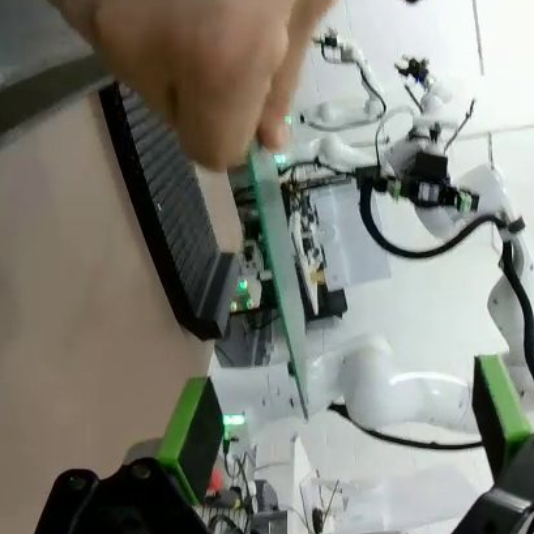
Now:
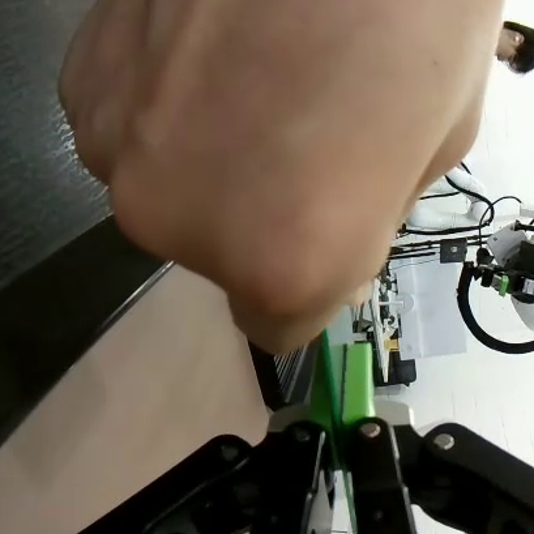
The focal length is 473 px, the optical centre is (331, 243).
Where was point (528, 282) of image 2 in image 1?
[422, 187]
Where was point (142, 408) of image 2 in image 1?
[52, 317]
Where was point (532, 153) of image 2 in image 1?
[446, 80]
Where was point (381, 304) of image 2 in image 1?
[304, 237]
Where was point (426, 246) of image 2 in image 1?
[343, 177]
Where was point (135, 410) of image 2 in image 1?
[45, 319]
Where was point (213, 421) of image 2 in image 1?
[124, 333]
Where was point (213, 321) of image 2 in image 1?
[116, 240]
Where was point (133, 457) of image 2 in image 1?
[47, 363]
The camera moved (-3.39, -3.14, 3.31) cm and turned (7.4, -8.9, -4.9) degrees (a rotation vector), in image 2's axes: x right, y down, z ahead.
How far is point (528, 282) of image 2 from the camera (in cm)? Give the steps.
Same point in image 1: (422, 187)
Lens distortion: too large to triangulate
Depth by eye ≈ 63.2 cm
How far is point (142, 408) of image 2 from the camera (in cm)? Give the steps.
Same point in image 1: (52, 317)
Lens distortion: too large to triangulate
Depth by eye ≈ 28.6 cm
